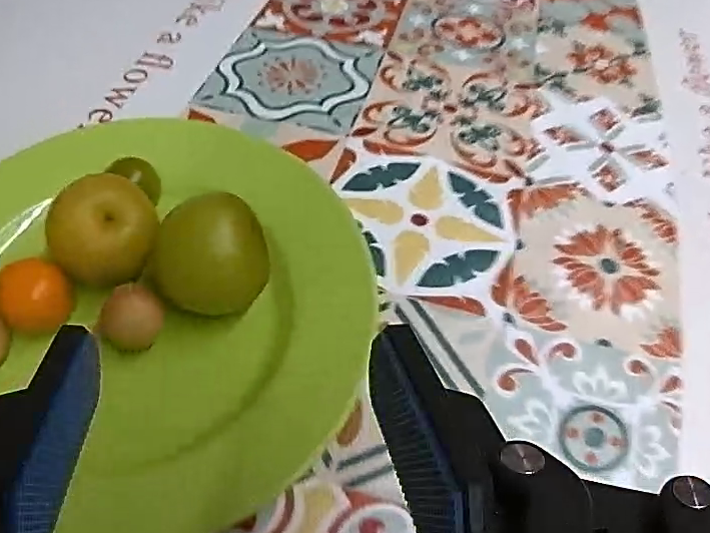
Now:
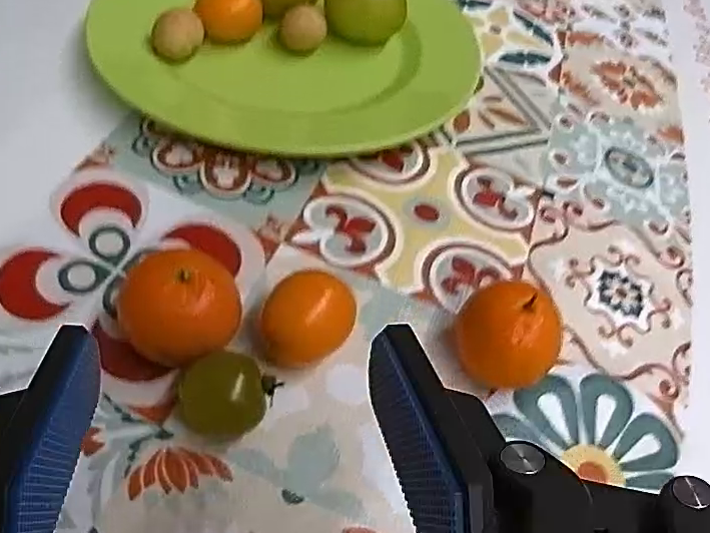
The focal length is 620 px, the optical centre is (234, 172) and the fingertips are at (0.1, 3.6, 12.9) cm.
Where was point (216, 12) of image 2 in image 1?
[17, 303]
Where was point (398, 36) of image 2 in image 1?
[265, 294]
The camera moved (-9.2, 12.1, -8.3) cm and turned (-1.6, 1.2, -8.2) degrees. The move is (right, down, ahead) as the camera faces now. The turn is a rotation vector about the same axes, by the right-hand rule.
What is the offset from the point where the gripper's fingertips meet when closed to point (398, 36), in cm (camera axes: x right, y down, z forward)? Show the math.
Match in image 1: (265, 294)
Lens distortion: small
Without the rotation = (265, 294) rotated by (1.6, -1.2, 8.2) degrees = (236, 278)
Parallax in y = 278 - 36 = 242 px
Pixels from centre = 278 - 172 = 106 px
Depth = (focal length * move down - pixels from centre * move ahead) / parallax = (620 * 12.1 - 106 * (-8.3)) / 242 = (7502 - (-879.8)) / 242 = 8381.8 / 242 = 34.6 cm
Right of the camera ~ 9.5 cm
Down from the camera ~ -7.9 cm
From the fingertips = (right, down, depth) - fingertips = (9.5, -7.9, 34.6) - (0.1, 3.6, 12.9) = (9.4, -11.5, 21.7) cm
Would the fingertips close on that exact spot? no
